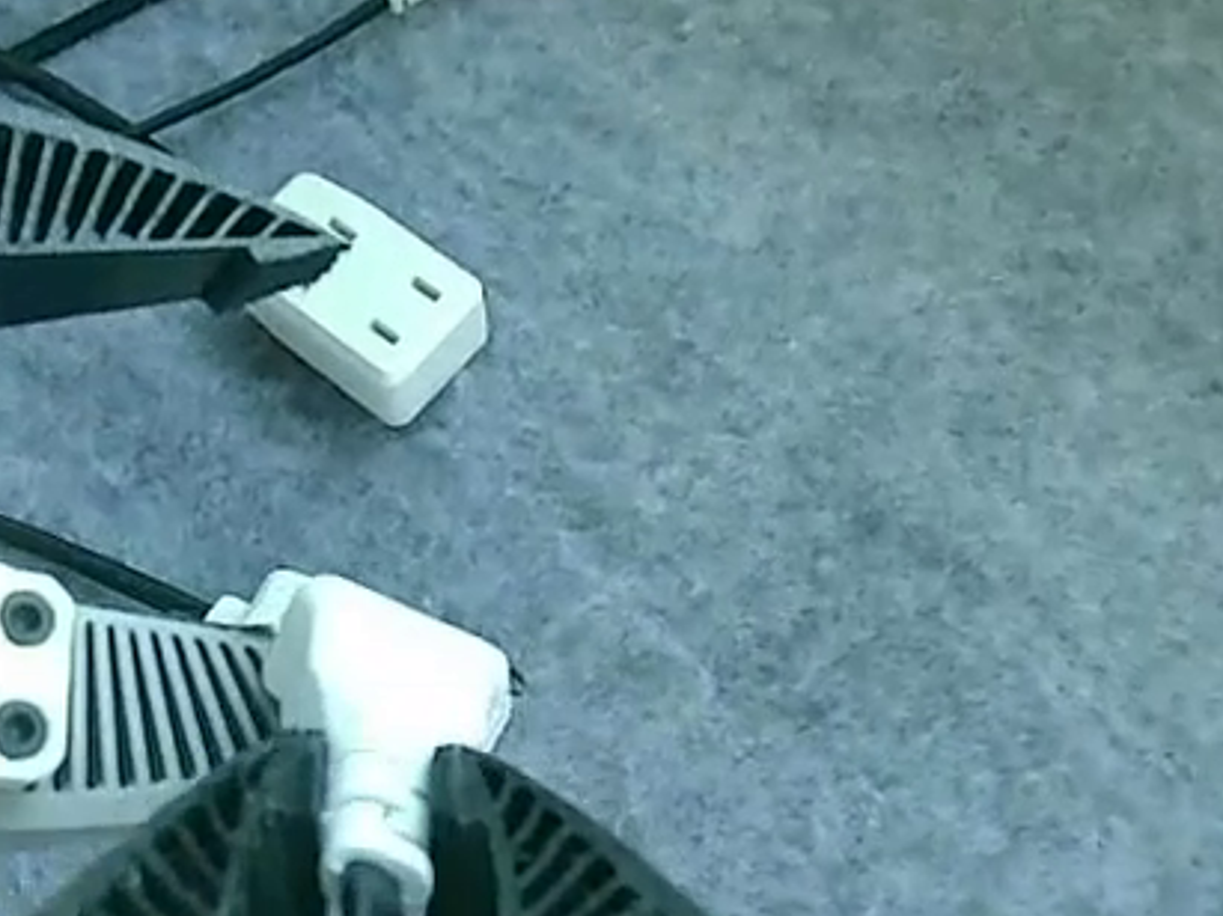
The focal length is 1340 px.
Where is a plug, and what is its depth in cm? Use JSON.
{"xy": [379, 673], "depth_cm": 13.1}
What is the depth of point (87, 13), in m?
0.286
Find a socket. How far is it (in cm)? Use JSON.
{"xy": [367, 325], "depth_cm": 24.7}
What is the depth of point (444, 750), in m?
0.126
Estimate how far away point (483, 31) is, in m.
0.286
